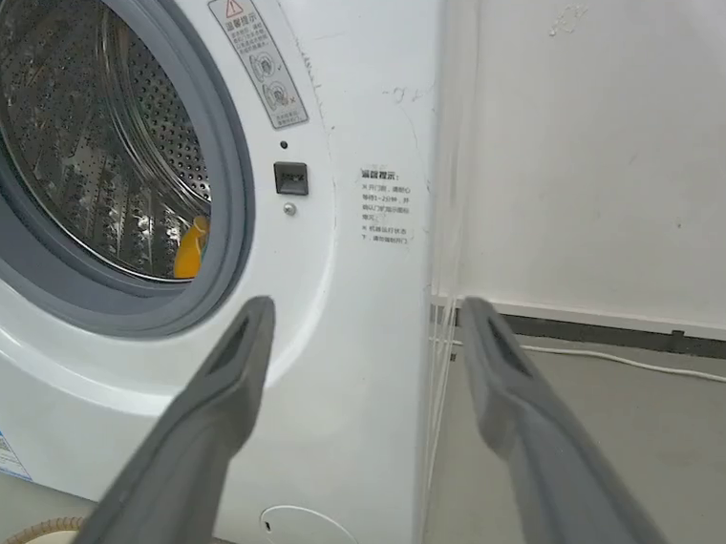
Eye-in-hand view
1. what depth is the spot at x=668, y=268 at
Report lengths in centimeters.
77.9 centimeters.
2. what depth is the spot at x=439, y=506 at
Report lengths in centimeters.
61.4 centimeters.
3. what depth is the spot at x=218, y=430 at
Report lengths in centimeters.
7.7 centimeters.
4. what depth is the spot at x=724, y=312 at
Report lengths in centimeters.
78.6 centimeters.
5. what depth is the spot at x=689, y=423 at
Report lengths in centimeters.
71.5 centimeters.
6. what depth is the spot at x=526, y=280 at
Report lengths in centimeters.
85.7 centimeters.
